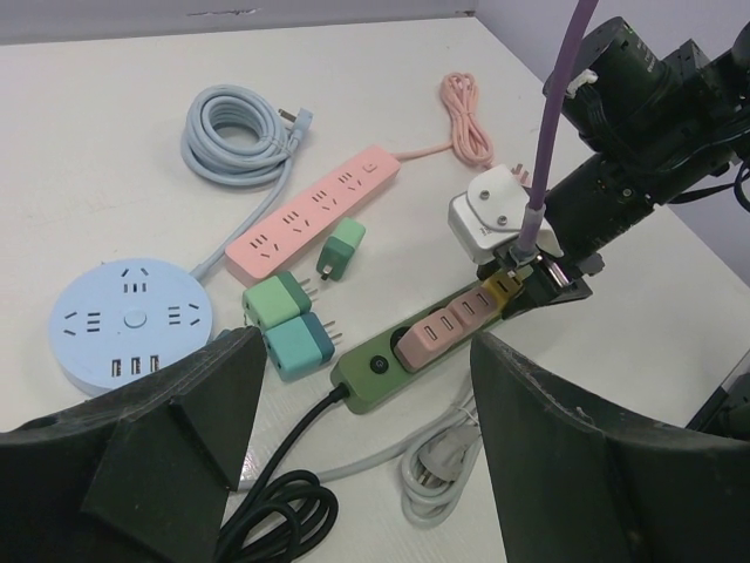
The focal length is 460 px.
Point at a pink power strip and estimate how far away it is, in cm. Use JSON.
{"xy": [270, 243], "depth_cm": 40.5}
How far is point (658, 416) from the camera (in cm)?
47.7
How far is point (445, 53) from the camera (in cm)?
73.9
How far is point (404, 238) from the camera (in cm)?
49.7
